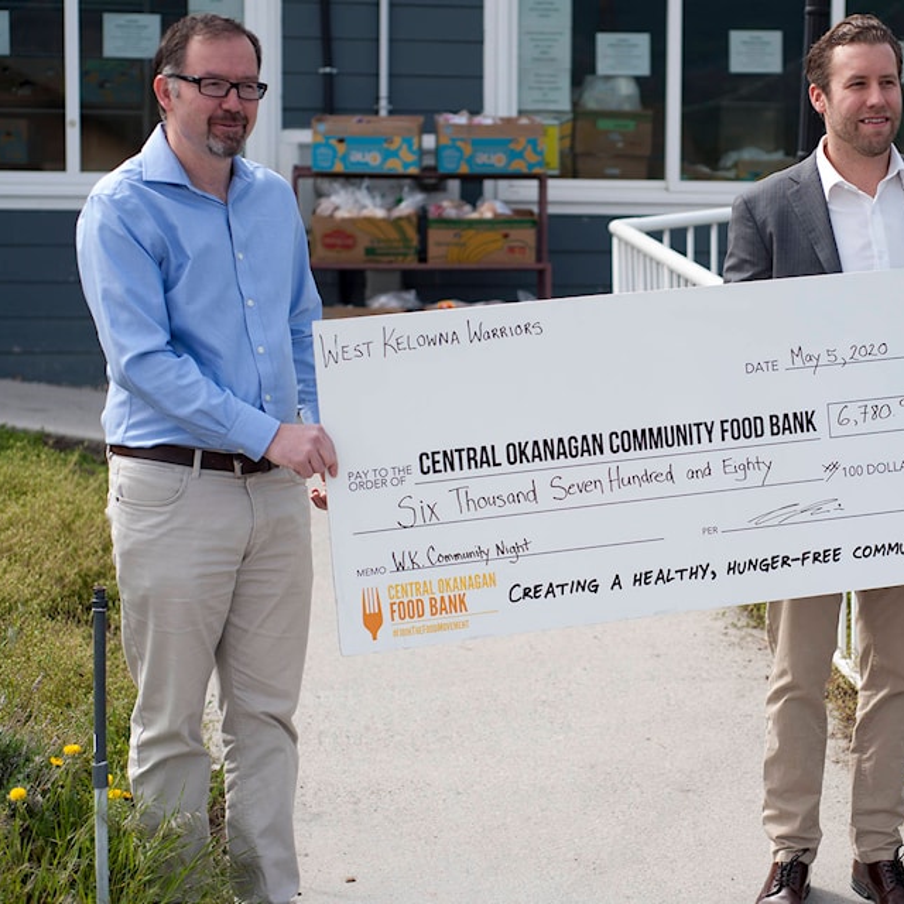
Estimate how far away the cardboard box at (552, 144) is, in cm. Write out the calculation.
Edges: (552, 113), (556, 175)
Actual size: about 37.0 cm
Apparent size = sqrt((556 - 552)^2 + (175 - 113)^2) = 62 px
Focal length: about 1700 px
Depth = focal length * actual size / apparent size = 1700 * 37.0 / 62 = 1014.5 cm
